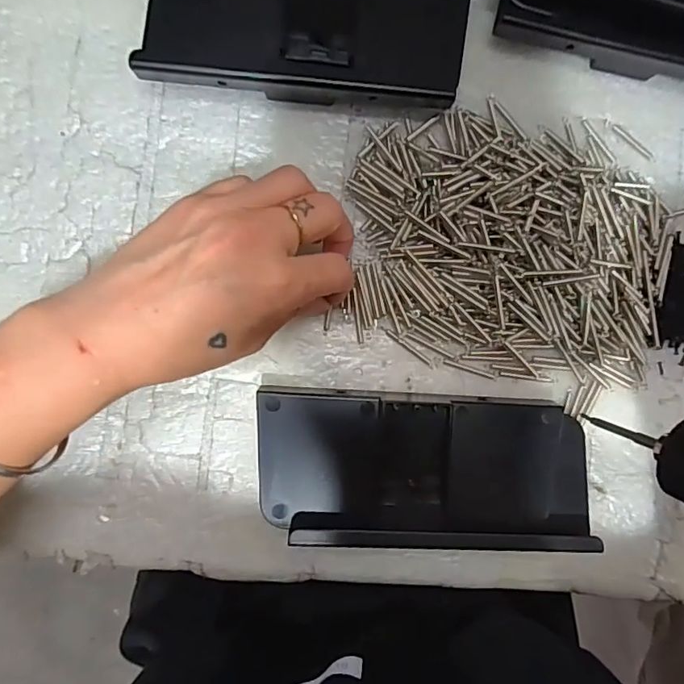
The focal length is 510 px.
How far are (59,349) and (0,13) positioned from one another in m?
0.22

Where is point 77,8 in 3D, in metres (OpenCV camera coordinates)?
(-0.144, -0.181, 0.299)

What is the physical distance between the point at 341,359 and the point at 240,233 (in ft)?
0.33

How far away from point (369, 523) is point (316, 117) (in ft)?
0.75

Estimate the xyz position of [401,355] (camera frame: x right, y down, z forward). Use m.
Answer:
(0.035, 0.008, 0.291)

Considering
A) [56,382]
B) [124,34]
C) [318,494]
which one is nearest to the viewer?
[56,382]

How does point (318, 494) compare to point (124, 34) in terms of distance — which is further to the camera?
point (124, 34)

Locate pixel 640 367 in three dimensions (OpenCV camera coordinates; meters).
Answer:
(0.180, 0.016, 0.294)

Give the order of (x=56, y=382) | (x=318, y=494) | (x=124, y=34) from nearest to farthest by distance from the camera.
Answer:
(x=56, y=382)
(x=318, y=494)
(x=124, y=34)

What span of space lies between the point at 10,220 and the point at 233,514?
7.73 inches

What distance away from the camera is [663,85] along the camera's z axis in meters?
0.31

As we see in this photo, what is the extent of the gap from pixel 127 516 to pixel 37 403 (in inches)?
4.14

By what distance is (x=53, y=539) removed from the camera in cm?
27.4

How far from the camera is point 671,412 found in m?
0.30

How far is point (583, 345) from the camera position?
11.39 inches

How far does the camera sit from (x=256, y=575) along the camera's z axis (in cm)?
28.0

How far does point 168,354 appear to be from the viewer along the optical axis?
0.21 m

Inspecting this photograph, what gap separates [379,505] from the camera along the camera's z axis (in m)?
0.27

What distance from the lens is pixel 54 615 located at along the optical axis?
1.02 m

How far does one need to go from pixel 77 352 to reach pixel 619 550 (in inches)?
11.91

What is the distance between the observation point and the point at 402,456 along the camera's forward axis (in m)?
0.27

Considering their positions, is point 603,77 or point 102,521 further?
point 603,77

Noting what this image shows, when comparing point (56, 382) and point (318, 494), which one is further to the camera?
point (318, 494)
